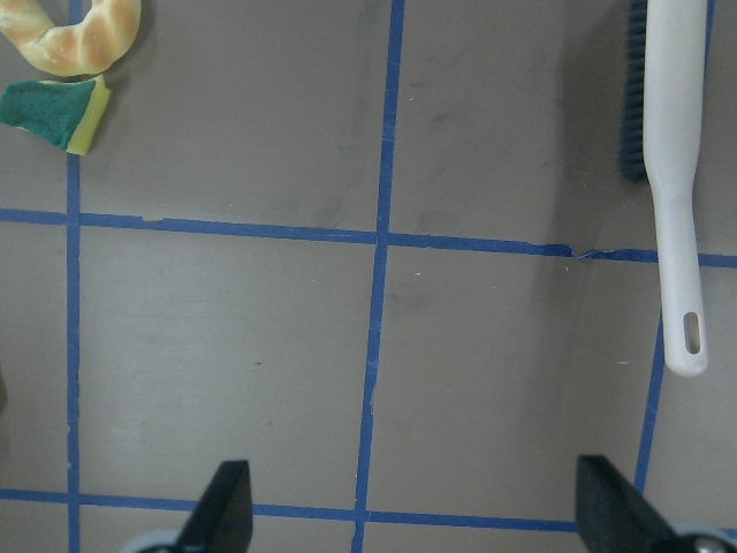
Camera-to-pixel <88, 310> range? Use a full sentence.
The estimated depth of pixel <88, 310> from the camera is 433 mm.
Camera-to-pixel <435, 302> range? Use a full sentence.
The estimated depth of pixel <435, 302> from the camera is 436 mm.
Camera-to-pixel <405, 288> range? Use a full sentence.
The estimated depth of pixel <405, 288> from the camera is 434 mm.
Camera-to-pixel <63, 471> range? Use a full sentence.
The estimated depth of pixel <63, 471> from the camera is 452 mm.
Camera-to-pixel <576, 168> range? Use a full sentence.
The estimated depth of pixel <576, 168> from the camera is 422 mm.
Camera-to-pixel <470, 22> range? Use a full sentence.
The estimated depth of pixel <470, 22> from the camera is 405 mm.
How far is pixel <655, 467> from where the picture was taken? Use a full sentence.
Along the camera's viewing axis, pixel <655, 467> is 459 mm out.
